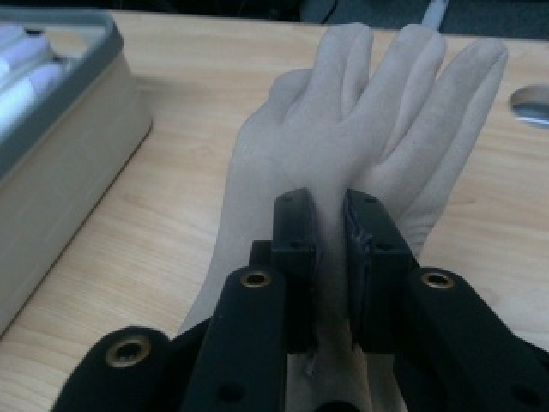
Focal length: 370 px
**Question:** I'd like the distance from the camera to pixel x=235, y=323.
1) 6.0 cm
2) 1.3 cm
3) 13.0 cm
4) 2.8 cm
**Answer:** 1

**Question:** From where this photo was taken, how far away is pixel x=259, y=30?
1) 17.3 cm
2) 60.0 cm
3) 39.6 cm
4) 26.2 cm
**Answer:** 3

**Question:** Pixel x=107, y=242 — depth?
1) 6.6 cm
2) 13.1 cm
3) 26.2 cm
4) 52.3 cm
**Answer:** 3

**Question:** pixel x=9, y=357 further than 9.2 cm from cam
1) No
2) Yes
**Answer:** 2

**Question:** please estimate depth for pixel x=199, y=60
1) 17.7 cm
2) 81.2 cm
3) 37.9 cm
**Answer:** 3

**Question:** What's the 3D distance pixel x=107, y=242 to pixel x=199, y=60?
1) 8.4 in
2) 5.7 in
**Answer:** 1

